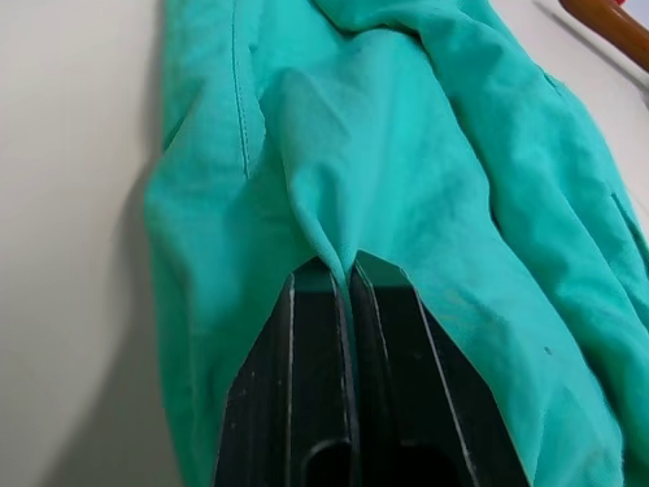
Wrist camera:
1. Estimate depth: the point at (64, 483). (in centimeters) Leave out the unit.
10.6
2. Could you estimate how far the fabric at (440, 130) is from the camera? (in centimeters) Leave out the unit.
18.2
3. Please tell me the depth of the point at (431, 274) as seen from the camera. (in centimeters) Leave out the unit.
12.8
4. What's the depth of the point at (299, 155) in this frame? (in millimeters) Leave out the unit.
121
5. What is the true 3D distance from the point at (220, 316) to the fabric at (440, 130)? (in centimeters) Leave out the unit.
11.3
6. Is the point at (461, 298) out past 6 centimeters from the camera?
Yes.
